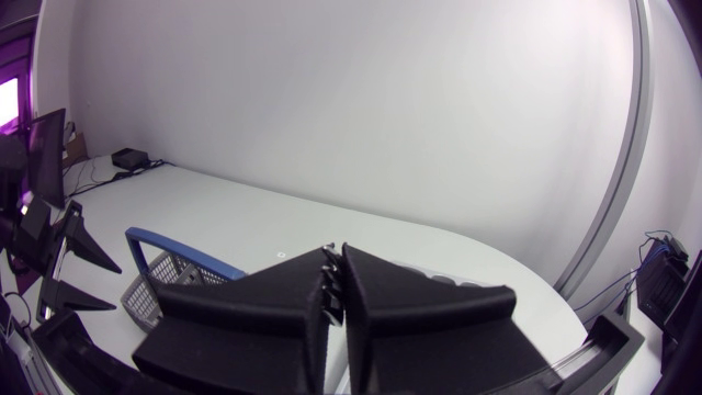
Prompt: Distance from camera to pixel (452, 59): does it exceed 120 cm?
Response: no

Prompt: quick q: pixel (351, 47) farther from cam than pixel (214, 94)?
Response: no

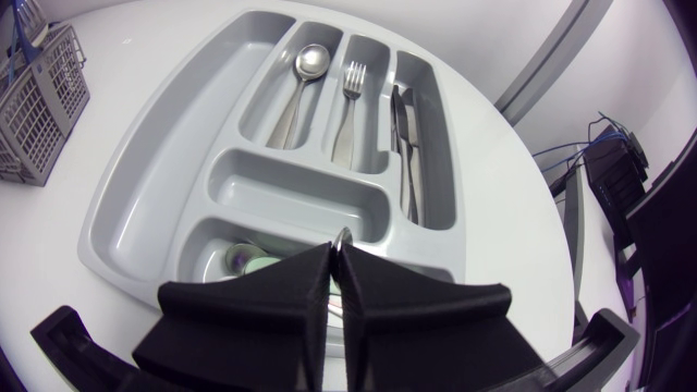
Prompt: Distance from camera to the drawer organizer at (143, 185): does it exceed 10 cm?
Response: yes

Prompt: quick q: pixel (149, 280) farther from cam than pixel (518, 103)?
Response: no

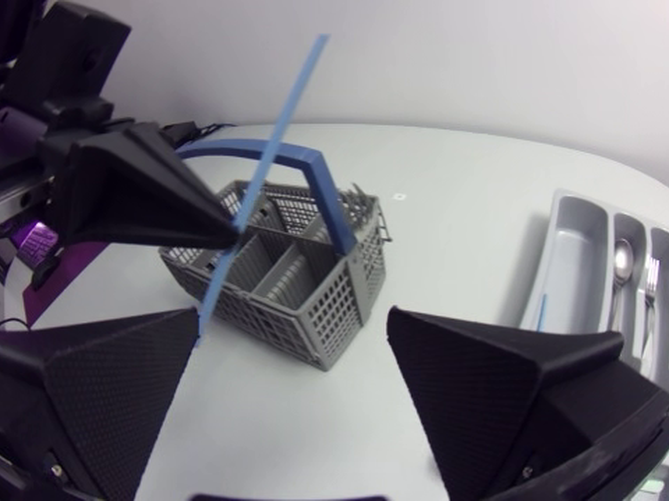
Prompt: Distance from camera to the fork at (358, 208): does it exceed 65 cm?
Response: no

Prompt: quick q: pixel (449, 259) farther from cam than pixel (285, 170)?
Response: no

